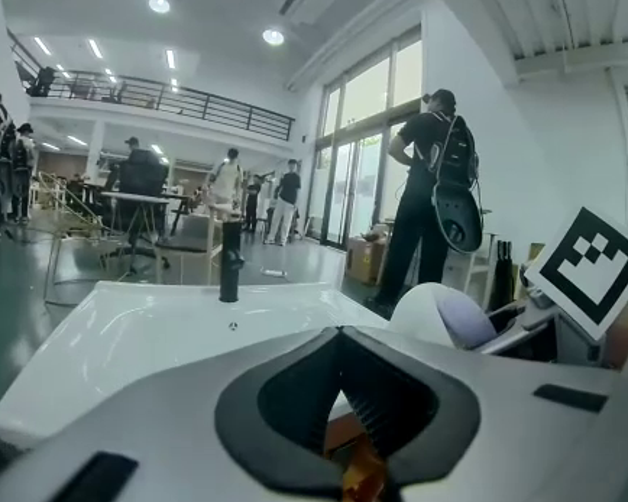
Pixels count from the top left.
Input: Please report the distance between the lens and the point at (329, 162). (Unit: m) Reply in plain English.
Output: The point at (329, 162) sits about 4.79 m away.
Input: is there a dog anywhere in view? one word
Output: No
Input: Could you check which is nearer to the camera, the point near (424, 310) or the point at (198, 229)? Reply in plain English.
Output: The point near (424, 310) is closer to the camera.
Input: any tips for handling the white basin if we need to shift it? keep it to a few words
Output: support both sides, don't knock it
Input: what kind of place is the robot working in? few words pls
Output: large indoor hall with a mezzanine
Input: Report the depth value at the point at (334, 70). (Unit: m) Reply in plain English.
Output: About 4.41 m.
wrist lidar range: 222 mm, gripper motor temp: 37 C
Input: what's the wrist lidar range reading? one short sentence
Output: The wrist lidar range reads 222 mm.
